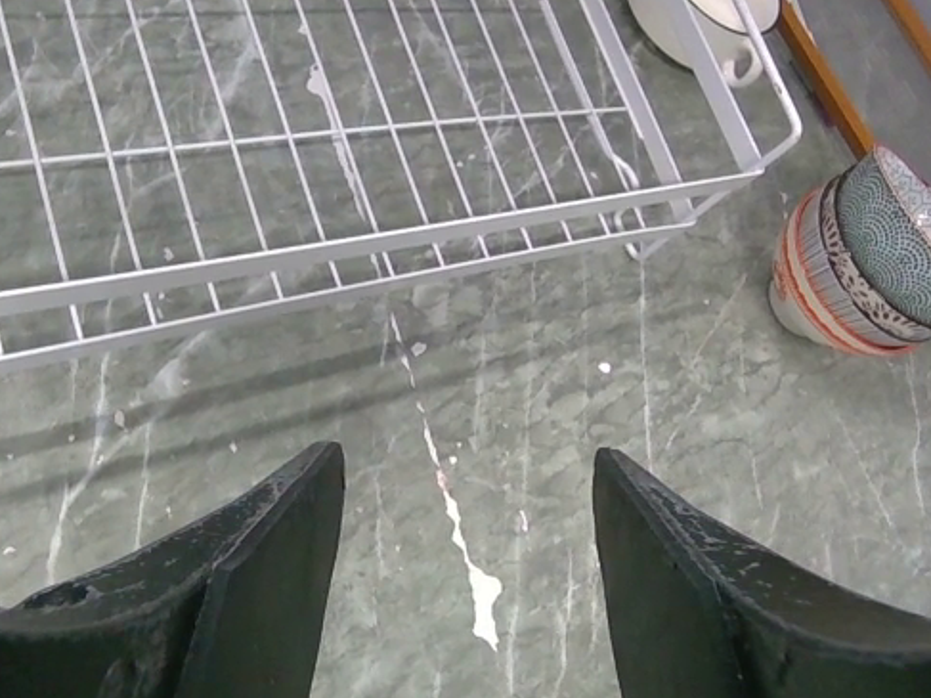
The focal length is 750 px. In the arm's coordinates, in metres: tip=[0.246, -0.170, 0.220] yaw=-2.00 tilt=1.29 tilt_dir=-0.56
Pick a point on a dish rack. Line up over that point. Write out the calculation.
Dish rack: at (134, 136)
Where the gripper would land: (291, 578)
Error right in the image ~ -0.099 m
Error up in the image ~ 0.204 m
Image right, in the arm's axes = (cos(yaw), sin(yaw)) = (cos(-2.00), sin(-2.00)) = (-0.416, -0.909)
Image up, in the arm's axes = (-sin(yaw), cos(yaw)) = (0.909, -0.416)
Move = error right * image right + error up * image up = -0.099 * (-0.416, -0.909) + 0.204 * (0.909, -0.416) = (0.227, 0.005) m
Target = tip + move = (0.246, -0.170) + (0.227, 0.005) = (0.473, -0.165) m
Distance to move = sqrt(0.227**2 + 0.005**2) = 0.227 m
Lined up to begin with (within 0.02 m)? 0.227 >= 0.02, so no
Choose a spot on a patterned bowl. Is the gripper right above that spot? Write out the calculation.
Patterned bowl: at (910, 245)
Where the gripper would land: (291, 578)
Error right in the image ~ 0.275 m
Error up in the image ~ 0.165 m
Image right, in the arm's axes = (cos(yaw), sin(yaw)) = (cos(-2.00), sin(-2.00)) = (-0.416, -0.909)
Image up, in the arm's axes = (-sin(yaw), cos(yaw)) = (0.909, -0.416)
Move = error right * image right + error up * image up = 0.275 * (-0.416, -0.909) + 0.165 * (0.909, -0.416) = (0.036, -0.319) m
Target = tip + move = (0.246, -0.170) + (0.036, -0.319) = (0.282, -0.489) m
Distance to move = sqrt(0.036**2 + (-0.319)**2) = 0.321 m
Lined up (within 0.02 m)? 0.321 >= 0.02, so no
